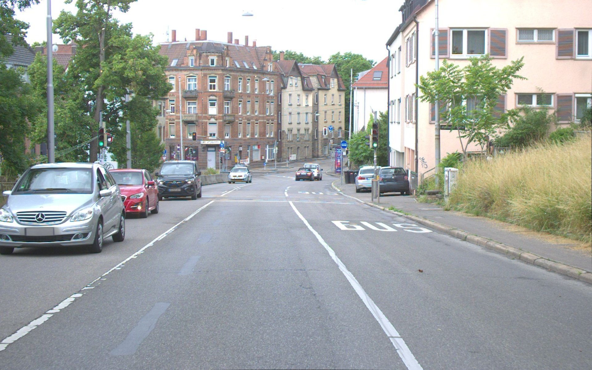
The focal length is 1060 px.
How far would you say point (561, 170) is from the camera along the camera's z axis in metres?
24.1

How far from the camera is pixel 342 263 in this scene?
16.3 m

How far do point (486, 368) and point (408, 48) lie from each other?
5438 centimetres

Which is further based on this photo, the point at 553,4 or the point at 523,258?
the point at 553,4

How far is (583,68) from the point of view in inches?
1887

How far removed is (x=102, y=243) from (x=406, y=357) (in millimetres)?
11076

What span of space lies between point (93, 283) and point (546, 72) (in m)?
37.6

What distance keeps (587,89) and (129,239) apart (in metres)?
31.7

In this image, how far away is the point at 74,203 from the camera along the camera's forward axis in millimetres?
18474

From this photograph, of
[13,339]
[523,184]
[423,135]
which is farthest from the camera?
[423,135]

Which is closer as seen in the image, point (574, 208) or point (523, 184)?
point (574, 208)

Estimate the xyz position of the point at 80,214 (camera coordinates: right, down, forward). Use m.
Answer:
(-3.70, 0.57, 18.32)

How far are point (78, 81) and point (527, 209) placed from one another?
141ft

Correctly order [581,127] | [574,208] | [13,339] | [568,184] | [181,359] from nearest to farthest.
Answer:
[181,359], [13,339], [574,208], [568,184], [581,127]

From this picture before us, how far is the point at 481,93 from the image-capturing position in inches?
1684

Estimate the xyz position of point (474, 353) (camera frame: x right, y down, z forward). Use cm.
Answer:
(150, 142, 878)

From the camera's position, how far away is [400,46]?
226ft

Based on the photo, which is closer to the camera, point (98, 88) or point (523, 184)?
point (523, 184)

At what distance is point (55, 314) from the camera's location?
1086 centimetres

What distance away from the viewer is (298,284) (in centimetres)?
1360

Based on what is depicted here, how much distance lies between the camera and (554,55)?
157ft

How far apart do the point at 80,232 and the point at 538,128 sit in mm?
32213

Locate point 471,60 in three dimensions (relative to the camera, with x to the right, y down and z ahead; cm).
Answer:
(809, -547, 4815)
